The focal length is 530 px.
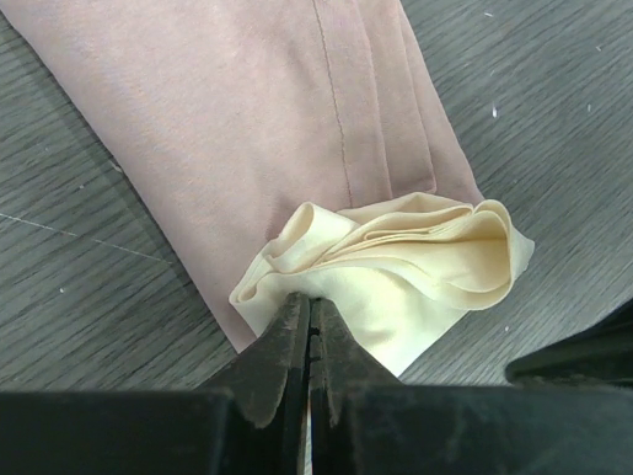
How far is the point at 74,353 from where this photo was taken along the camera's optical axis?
0.429 feet

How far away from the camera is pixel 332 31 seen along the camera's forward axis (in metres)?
0.151

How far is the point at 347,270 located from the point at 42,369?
0.261 feet

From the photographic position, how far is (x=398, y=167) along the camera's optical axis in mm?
164

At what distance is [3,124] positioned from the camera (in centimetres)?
12.2

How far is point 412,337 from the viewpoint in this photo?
15.7 cm

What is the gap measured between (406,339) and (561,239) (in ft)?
0.288

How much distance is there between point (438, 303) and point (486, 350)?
4.7 centimetres

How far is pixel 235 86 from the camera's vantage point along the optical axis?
0.461 feet

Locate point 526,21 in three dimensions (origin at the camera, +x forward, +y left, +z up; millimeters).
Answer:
(191, -76, 78)

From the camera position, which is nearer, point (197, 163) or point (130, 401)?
point (130, 401)

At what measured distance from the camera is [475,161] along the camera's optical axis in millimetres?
184

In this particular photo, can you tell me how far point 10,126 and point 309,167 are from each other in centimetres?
7.5

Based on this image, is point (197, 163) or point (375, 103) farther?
point (375, 103)

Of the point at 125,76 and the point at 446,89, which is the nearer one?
the point at 125,76

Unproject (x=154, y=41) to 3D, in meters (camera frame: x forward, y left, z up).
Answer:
(0.131, 0.040, 0.048)

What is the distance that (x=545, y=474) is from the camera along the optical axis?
3.1 centimetres
